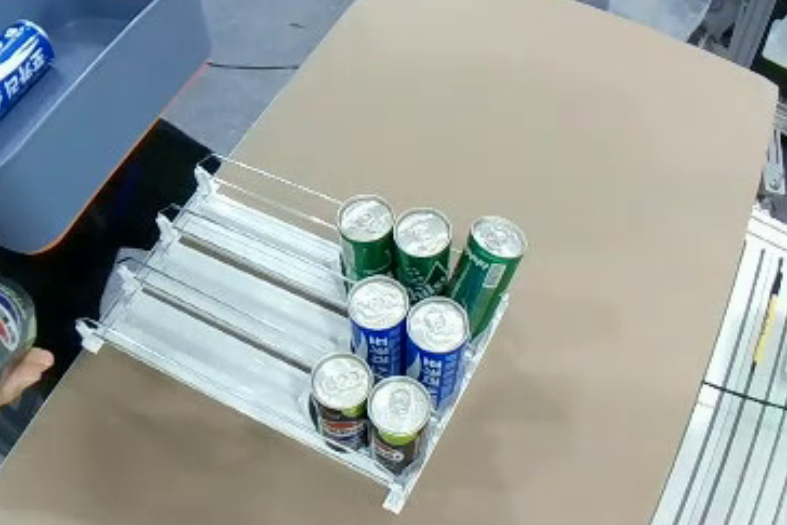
- If I poke the right side of the blue can at 9,65, as seen in the image, does it move closer to the dark can at 398,402?
- no
- If a sideways scanning beam hits the blue can at 9,65 after the dark can at 398,402, is it travelling toward the left or right?
- left
- If a level laser beam moves upward across the image from its bottom, which of the blue can at 9,65 or the dark can at 398,402 does it cross first?
- the dark can
- If you swept your eyes down from the top edge of the picture, which of the blue can at 9,65 or the dark can at 398,402 would you come to first?
- the blue can
